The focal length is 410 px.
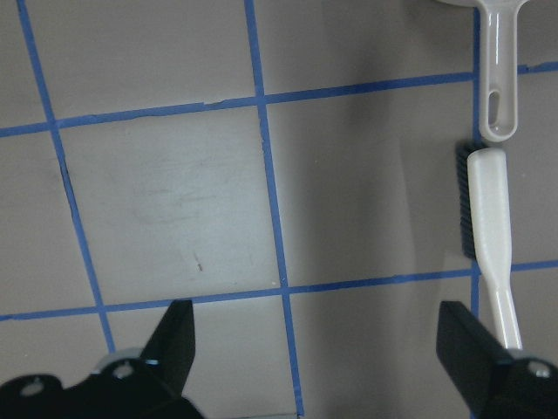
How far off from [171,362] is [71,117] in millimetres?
431

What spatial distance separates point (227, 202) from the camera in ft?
1.596

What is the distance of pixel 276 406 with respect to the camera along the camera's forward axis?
56.4cm

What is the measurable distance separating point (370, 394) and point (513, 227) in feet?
0.952

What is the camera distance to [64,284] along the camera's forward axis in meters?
0.515

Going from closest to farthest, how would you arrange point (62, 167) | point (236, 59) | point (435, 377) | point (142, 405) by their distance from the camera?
point (142, 405) < point (236, 59) < point (62, 167) < point (435, 377)

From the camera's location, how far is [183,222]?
1.618 feet

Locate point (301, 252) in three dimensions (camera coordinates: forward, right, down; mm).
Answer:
(503, 18, 55)

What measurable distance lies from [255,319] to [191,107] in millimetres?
275

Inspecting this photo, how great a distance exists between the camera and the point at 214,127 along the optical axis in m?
0.462

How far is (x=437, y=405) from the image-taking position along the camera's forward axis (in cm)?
56.2

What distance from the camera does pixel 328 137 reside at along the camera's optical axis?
46.6 centimetres

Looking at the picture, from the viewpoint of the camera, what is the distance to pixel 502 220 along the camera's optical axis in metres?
0.427

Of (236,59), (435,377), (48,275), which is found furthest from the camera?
(435,377)

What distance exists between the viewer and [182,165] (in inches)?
18.68

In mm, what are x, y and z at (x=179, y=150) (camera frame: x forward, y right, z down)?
(470, -123, -66)

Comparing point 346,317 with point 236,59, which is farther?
point 346,317

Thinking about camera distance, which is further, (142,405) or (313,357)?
(313,357)

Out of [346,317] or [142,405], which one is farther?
[346,317]

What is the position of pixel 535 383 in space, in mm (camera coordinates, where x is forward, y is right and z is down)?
(96, 59, 41)

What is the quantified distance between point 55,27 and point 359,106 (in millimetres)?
340

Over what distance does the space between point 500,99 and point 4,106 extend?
0.521 metres

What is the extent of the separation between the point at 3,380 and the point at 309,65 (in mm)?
579
